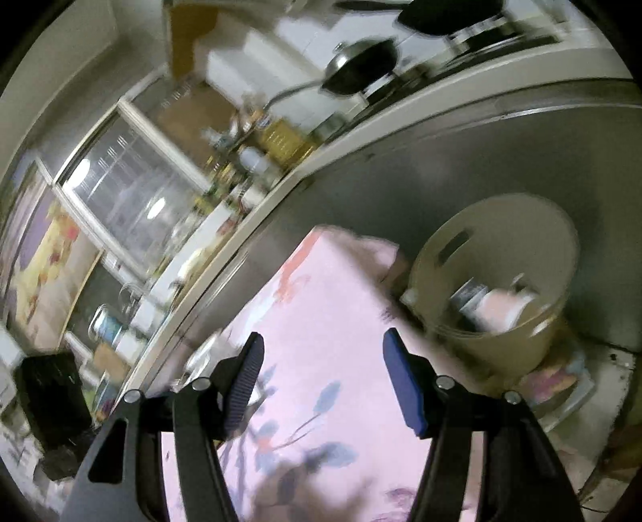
Range to the point at column 197, row 280?
Answer: 80 cm.
Range to the point at column 466, row 250?
Answer: 33 cm.
Range to the point at column 344, row 219?
Answer: 99 cm.
